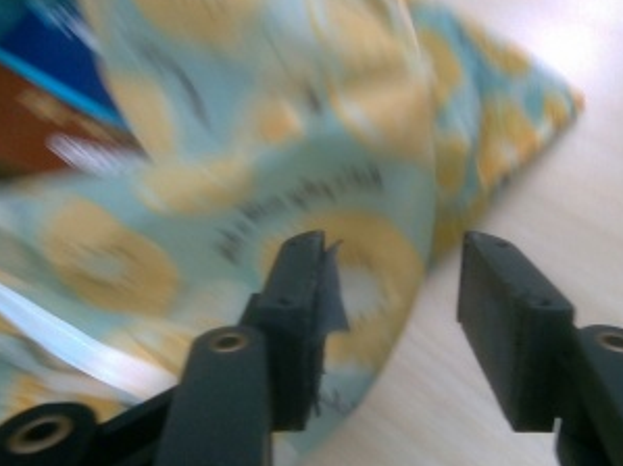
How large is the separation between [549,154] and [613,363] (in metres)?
0.200

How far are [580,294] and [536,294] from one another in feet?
0.496

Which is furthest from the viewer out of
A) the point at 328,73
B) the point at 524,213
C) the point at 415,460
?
the point at 524,213

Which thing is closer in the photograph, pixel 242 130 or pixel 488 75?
pixel 242 130

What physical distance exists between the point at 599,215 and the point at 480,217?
59 mm

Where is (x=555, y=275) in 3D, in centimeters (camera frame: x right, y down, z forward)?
(11.3, 2.0, 20.1)

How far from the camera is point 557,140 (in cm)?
23.3

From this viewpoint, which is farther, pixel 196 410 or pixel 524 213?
pixel 524 213

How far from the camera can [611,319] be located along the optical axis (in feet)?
0.620

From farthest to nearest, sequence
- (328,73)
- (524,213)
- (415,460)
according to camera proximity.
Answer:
(524,213)
(415,460)
(328,73)

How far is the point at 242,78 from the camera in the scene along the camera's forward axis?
14.8 centimetres

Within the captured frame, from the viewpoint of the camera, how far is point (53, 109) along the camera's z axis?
20.9 cm

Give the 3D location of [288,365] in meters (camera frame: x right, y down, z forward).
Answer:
(-0.004, 0.022, 0.074)

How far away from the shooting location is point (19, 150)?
0.203m

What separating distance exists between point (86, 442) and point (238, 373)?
1.9 centimetres

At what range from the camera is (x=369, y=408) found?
184mm

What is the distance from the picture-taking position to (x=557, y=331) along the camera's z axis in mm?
68

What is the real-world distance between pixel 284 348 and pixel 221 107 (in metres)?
0.101

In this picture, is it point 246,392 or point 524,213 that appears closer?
point 246,392

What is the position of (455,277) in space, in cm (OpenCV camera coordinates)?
(6.7, 2.1, 20.5)

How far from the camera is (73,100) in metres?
0.208

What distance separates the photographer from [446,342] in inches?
7.57

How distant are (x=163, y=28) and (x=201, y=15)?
13 mm
